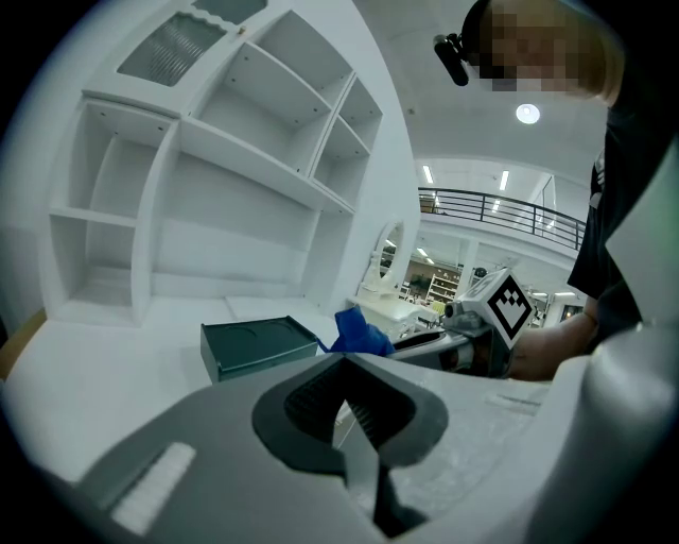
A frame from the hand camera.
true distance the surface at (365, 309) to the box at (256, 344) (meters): 1.04
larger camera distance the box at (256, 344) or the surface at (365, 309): surface at (365, 309)
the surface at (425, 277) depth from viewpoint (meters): 4.88
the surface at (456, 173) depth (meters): 3.52
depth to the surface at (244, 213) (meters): 0.59
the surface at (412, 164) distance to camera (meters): 1.63
